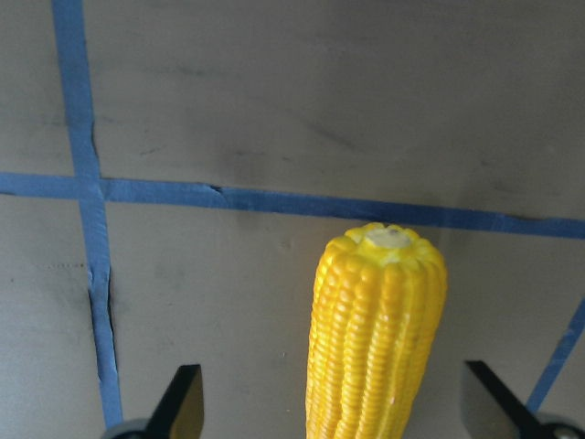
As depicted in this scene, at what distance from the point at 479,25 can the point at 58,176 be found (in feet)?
0.557

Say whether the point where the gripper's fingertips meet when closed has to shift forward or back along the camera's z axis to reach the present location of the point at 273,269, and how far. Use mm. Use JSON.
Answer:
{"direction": "forward", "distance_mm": 34}

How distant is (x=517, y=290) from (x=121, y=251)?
0.618 feet

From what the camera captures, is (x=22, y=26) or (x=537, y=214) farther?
(x=537, y=214)

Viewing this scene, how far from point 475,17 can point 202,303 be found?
0.164m

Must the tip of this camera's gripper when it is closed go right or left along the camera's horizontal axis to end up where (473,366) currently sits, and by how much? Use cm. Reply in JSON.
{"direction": "right", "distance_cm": 4.6}

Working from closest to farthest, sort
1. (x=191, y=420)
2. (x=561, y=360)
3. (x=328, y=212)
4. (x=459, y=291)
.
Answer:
(x=191, y=420), (x=328, y=212), (x=459, y=291), (x=561, y=360)

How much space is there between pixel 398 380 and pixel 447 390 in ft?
0.303

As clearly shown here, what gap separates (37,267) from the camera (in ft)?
0.616

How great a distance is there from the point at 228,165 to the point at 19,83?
8.0 cm

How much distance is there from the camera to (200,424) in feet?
0.472

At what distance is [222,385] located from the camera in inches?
8.97

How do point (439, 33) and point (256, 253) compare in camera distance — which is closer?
point (439, 33)

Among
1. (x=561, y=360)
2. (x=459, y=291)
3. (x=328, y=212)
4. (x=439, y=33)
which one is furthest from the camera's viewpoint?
(x=561, y=360)

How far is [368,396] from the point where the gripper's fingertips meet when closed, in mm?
23

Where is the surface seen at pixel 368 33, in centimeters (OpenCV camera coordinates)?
(2.6, -6.6, 15.0)

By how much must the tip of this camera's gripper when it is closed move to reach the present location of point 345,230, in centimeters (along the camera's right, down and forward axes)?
(1.0, -5.3, 2.7)

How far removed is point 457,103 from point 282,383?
0.165 m

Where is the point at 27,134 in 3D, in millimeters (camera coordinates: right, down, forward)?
(-102, -32, 160)

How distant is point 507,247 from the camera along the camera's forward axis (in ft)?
0.641

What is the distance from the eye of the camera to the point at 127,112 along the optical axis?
159mm

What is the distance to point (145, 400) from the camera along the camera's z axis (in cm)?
23.0

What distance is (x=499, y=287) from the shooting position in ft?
0.676

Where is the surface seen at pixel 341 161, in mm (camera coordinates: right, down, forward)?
(18, -23, 172)

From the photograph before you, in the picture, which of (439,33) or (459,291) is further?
(459,291)

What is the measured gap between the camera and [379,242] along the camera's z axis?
159mm

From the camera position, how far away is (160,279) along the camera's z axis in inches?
7.64
